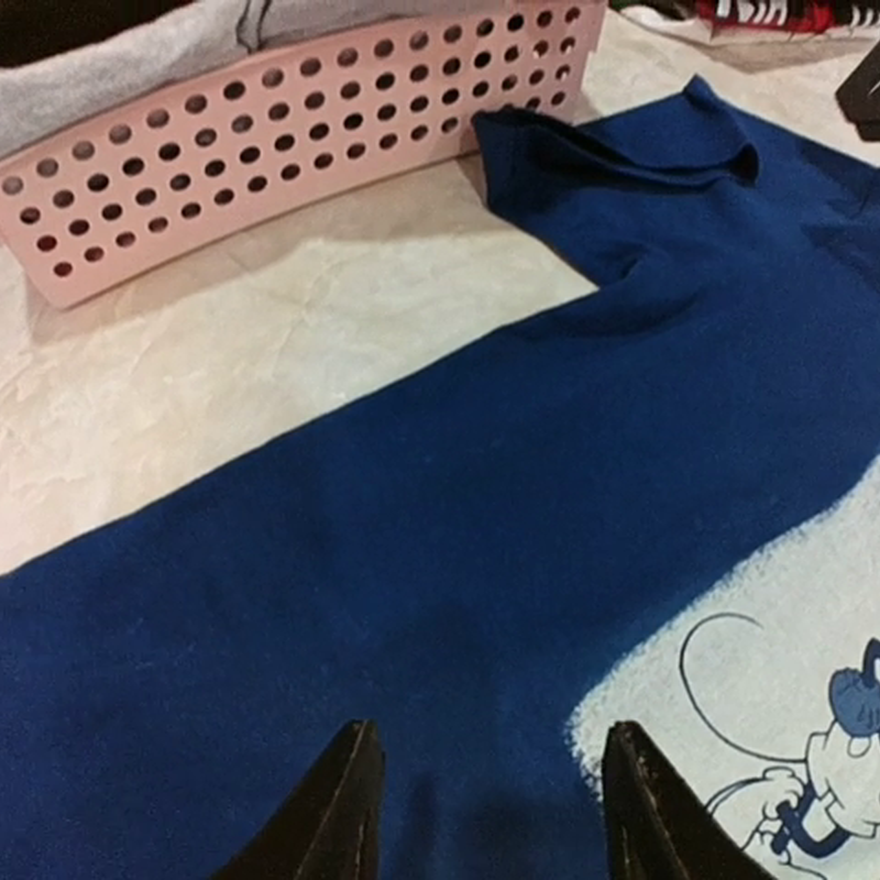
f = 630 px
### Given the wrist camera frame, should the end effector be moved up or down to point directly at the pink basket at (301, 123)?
up

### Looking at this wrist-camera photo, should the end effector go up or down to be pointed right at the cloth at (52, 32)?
up

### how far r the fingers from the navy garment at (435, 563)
0.088 meters

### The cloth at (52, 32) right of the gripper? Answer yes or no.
no

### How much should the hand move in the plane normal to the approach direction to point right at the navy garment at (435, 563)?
left: 0.017 meters, then down: 0.023 meters

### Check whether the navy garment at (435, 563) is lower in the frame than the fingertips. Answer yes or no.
no

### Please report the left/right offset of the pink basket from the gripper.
left: 0.075 meters

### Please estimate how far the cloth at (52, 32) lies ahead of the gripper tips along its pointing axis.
0.122 meters

